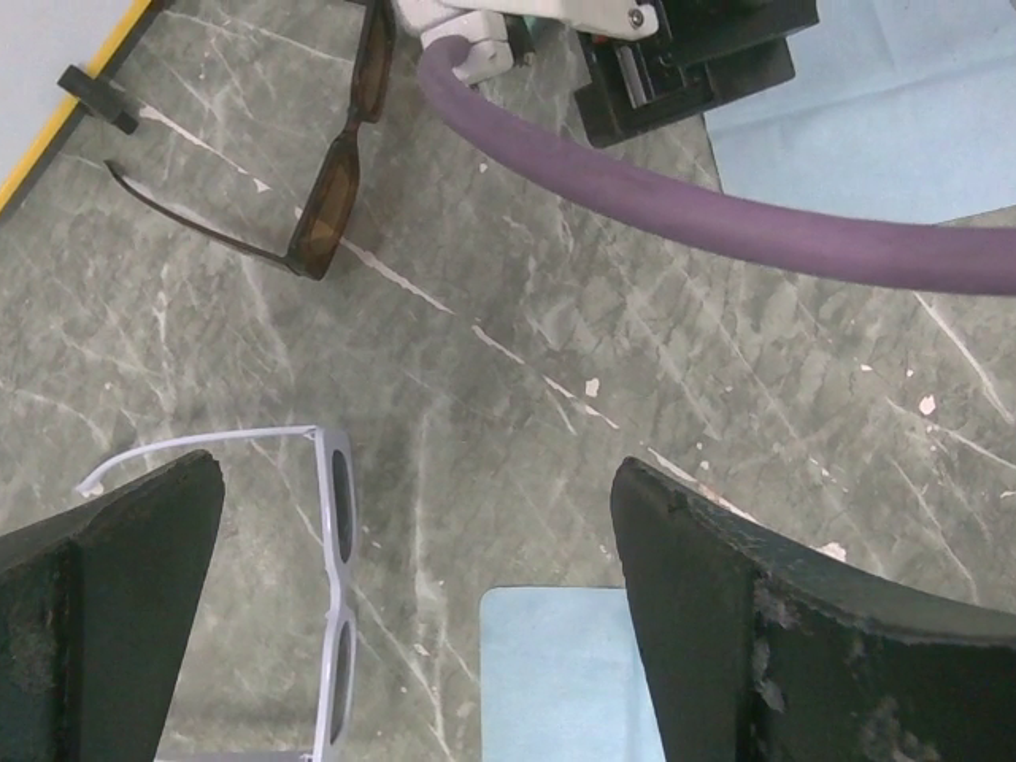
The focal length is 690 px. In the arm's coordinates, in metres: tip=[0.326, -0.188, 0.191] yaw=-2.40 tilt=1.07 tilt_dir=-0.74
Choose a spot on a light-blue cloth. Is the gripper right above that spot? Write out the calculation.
Light-blue cloth: at (904, 135)
Where the gripper would land: (488, 488)
Error right in the image ≈ 0.190 m
Error up in the image ≈ 0.160 m
Image right, in the arm's axes = (cos(yaw), sin(yaw)) = (cos(-2.40), sin(-2.40)) = (-0.737, -0.675)
Image up, in the arm's axes = (-sin(yaw), cos(yaw)) = (0.675, -0.737)
Move = error right × image right + error up × image up = 0.190 × (-0.737, -0.675) + 0.160 × (0.675, -0.737) = (-0.032, -0.246) m
Goal = tip + move = (0.326, -0.188) + (-0.032, -0.246) = (0.294, -0.434) m
Length of the move = √((-0.032)² + (-0.246)²) = 0.248 m
Lined up (within 0.02 m)? 0.248 ≥ 0.02, so no
